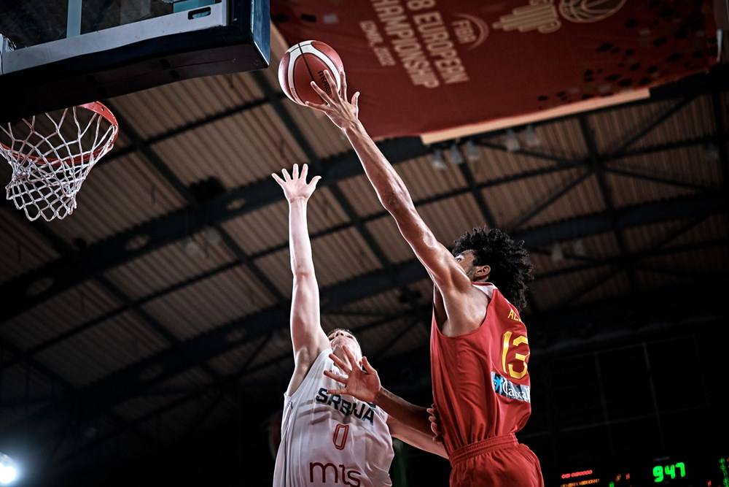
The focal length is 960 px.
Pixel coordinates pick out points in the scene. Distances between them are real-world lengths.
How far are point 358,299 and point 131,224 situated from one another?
416cm

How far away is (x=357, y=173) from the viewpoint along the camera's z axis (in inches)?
531

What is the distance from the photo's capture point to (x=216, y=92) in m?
12.4

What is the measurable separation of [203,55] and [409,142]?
8465 mm

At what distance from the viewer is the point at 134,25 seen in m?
5.10

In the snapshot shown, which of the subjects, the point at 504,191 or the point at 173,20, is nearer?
the point at 173,20

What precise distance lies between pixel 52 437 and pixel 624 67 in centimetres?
1413

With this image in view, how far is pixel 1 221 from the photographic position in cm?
1355

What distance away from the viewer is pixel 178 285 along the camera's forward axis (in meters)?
15.6

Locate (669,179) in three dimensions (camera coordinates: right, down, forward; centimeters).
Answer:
(458, -95, 1440)

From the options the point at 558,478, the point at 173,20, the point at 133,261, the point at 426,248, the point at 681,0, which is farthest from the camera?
the point at 133,261

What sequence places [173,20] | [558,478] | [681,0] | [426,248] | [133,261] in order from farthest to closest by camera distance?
[133,261] → [558,478] → [681,0] → [173,20] → [426,248]

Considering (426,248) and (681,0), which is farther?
(681,0)

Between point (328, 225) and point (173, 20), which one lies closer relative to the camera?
point (173, 20)

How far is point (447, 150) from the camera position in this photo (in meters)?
13.6

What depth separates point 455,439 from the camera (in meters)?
4.30

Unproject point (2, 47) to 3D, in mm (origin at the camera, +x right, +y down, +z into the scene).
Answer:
(-2002, -1084, 5301)

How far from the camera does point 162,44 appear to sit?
4.98 meters

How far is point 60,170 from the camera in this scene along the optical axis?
22.1 ft

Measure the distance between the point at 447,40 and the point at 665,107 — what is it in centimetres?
601

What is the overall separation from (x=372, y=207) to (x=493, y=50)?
256 inches

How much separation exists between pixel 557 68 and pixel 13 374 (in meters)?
12.2

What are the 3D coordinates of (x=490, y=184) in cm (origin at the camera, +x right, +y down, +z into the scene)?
(190, -89, 1451)
